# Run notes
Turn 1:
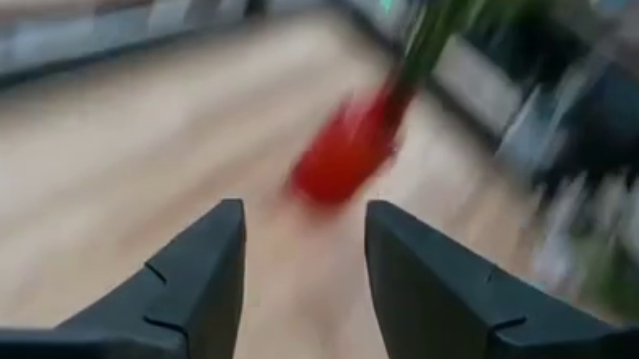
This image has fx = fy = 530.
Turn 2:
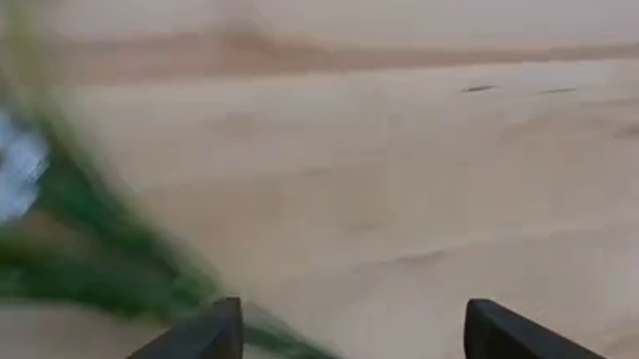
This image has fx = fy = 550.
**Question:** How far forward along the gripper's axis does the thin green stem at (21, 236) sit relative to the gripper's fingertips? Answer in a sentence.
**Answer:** To be level with the thin green stem at (21, 236), the gripper must still advance 8.9 centimeters.

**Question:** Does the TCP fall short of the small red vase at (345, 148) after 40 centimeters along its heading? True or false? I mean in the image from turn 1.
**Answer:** False

